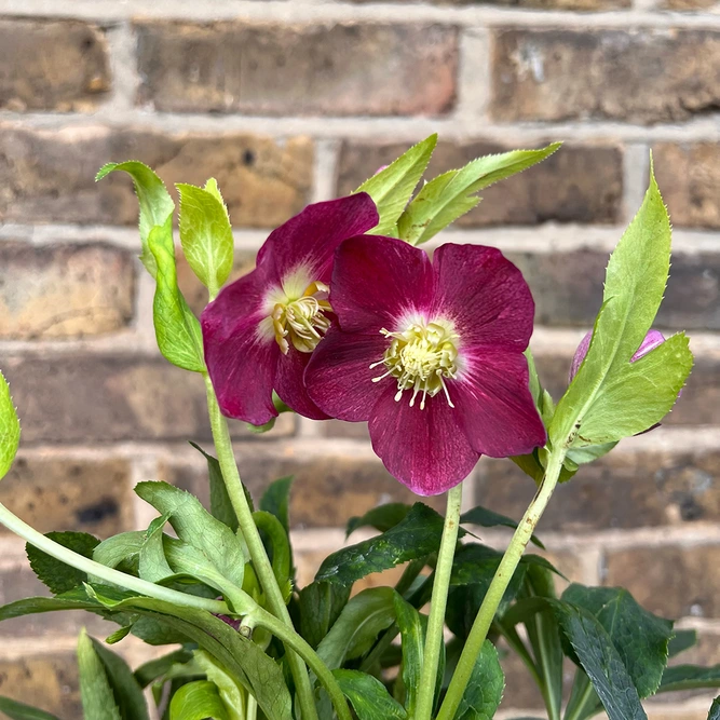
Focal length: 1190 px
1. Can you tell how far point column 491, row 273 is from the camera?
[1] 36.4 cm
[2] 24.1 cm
[1]
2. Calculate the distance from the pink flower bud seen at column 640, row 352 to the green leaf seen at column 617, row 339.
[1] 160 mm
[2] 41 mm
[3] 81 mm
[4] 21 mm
[4]
